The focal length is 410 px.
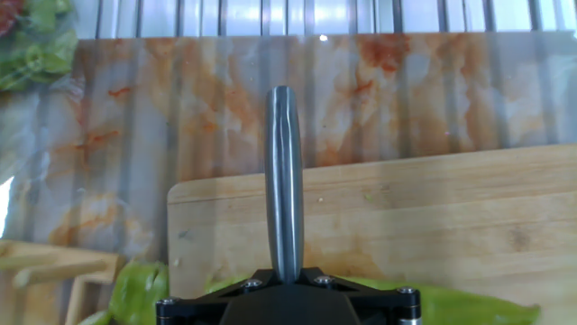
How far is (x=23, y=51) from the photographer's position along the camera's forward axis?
13.95 inches

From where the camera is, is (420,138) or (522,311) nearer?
(522,311)

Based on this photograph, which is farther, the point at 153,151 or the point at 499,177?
the point at 153,151

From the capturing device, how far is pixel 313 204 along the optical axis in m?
0.324

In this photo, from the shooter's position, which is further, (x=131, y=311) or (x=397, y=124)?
(x=397, y=124)

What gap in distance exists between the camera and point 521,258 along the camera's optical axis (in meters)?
0.306

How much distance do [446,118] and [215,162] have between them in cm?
20.3

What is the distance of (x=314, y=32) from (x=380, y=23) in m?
0.061

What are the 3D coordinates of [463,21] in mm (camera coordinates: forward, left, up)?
(367, -154, 132)

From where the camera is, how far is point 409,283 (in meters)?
0.308

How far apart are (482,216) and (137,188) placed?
284 millimetres

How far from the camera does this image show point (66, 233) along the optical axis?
34.9cm

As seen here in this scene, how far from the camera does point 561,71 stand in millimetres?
351

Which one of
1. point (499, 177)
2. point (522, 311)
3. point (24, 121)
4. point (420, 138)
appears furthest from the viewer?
point (24, 121)

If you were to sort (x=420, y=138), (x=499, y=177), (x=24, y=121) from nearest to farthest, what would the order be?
1. (x=499, y=177)
2. (x=420, y=138)
3. (x=24, y=121)

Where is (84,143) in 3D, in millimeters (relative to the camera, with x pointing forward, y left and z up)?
(364, 185, 22)

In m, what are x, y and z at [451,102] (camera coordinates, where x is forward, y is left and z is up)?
(0.352, -0.137, 0.057)

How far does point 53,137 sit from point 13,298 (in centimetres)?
14.0

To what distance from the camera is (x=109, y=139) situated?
1.193 ft

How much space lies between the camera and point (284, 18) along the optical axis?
37.8 centimetres

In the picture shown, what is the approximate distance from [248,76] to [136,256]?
0.600ft

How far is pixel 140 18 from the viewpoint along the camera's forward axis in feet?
1.268

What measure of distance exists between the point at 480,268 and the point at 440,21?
216mm
